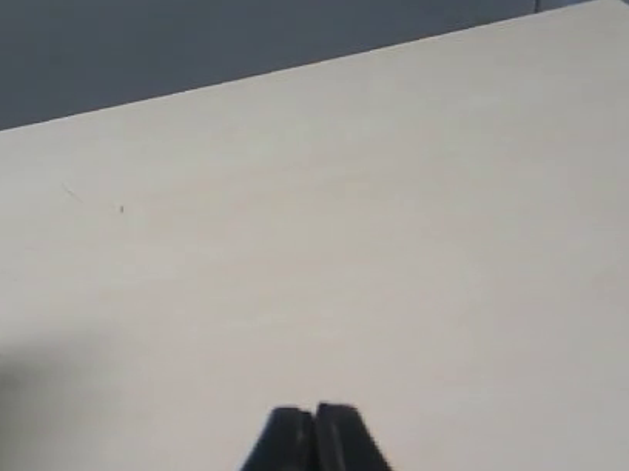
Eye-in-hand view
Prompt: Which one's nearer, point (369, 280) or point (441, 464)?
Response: point (441, 464)

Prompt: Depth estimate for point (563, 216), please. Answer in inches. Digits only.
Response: 17.5

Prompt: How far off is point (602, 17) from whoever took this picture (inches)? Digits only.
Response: 26.0

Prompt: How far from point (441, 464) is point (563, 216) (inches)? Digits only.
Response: 7.5

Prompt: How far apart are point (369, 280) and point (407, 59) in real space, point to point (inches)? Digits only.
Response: 11.6

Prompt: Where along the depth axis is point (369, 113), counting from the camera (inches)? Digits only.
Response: 23.1

